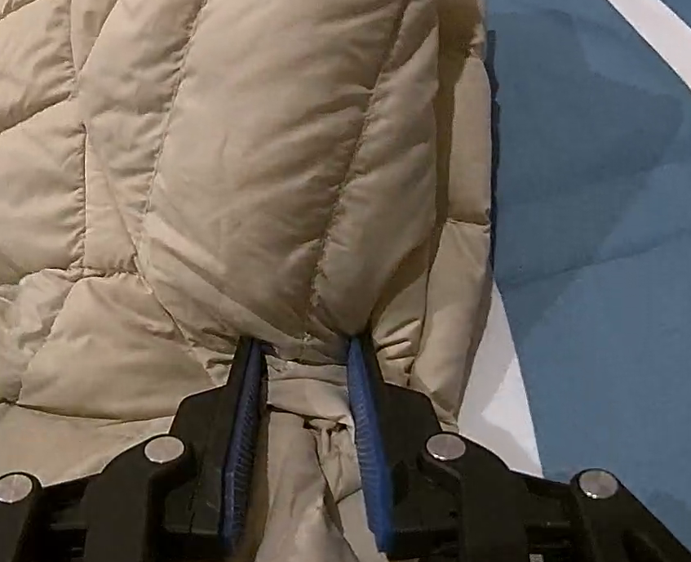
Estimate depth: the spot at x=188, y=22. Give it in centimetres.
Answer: Around 9.1 cm.
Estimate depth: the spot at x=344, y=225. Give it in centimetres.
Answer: Around 10.0 cm.
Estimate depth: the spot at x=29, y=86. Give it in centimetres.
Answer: Around 11.6 cm.
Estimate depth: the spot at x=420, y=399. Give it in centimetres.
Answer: Around 9.8 cm.
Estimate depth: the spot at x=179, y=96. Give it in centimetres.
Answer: Around 9.8 cm.
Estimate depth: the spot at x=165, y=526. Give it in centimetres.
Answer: Around 6.6 cm.
